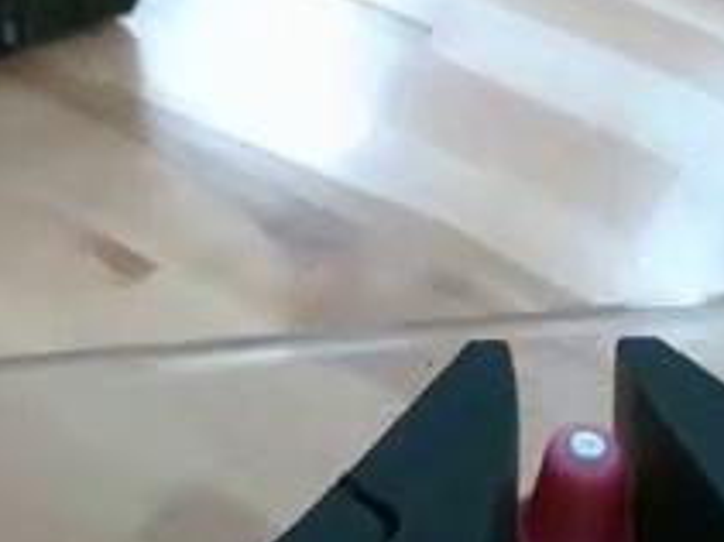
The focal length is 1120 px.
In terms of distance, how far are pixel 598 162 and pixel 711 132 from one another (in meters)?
0.05

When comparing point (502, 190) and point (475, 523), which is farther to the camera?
point (502, 190)

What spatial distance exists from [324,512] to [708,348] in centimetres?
23.9

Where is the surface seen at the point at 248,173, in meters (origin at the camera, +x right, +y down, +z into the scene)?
(-0.031, -0.027, 0.317)

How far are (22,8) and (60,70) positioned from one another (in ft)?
0.07

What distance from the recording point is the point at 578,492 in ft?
0.32

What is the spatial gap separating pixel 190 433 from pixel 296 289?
0.05 meters

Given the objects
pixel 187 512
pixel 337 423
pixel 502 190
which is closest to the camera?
pixel 187 512

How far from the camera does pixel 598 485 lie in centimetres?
9.9

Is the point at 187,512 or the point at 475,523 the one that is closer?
the point at 475,523

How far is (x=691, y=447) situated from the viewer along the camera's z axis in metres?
0.08

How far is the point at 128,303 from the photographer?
27.7 cm

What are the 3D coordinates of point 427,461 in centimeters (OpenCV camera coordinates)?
(0.5, 1.3, 7.8)

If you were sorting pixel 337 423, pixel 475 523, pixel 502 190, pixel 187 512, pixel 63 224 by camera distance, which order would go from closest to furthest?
pixel 475 523 < pixel 187 512 < pixel 337 423 < pixel 63 224 < pixel 502 190

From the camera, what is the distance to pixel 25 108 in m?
0.32

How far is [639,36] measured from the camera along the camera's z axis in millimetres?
399

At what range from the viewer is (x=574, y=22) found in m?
0.40

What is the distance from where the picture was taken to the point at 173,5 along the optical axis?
1.218 feet

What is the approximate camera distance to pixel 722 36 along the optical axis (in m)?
0.41

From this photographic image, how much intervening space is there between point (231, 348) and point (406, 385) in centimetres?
4.2

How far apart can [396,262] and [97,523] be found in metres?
0.10

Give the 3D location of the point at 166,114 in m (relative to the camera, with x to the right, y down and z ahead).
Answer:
(-0.055, -0.045, 0.329)
